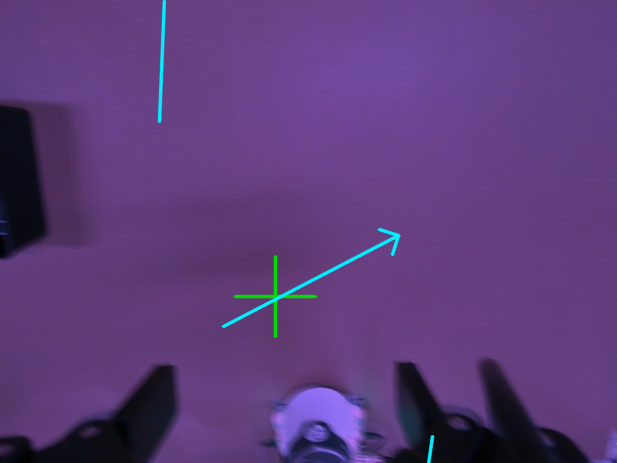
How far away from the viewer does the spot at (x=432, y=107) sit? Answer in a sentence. From the viewpoint of this photo, the spot at (x=432, y=107) is 61.9 cm away.
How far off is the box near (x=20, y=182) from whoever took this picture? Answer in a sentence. The box near (x=20, y=182) sits 59.2 cm from the camera.
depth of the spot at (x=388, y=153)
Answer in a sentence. The spot at (x=388, y=153) lies at roughly 64.1 cm from the camera.
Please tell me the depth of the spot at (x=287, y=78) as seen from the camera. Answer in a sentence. The distance from the camera to the spot at (x=287, y=78) is 60.8 cm.
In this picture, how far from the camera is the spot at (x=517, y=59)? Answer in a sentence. The depth of the spot at (x=517, y=59) is 59.8 cm.
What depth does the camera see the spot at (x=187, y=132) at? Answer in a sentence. Looking through the camera, the spot at (x=187, y=132) is about 63.4 cm away.
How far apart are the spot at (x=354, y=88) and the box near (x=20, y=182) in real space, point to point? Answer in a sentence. The real-world distance between the spot at (x=354, y=88) and the box near (x=20, y=182) is approximately 55.9 cm.
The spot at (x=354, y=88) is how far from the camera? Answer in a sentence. The image puts the spot at (x=354, y=88) at a depth of 61.2 cm.
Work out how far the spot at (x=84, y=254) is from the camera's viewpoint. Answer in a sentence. In this image, the depth of the spot at (x=84, y=254) is roughly 69.7 cm.
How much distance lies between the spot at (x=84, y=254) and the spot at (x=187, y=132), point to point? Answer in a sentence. The distance of the spot at (x=84, y=254) from the spot at (x=187, y=132) is about 30.9 cm.
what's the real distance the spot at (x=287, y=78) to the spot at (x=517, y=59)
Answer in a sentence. The spot at (x=287, y=78) and the spot at (x=517, y=59) are 37.3 cm apart.
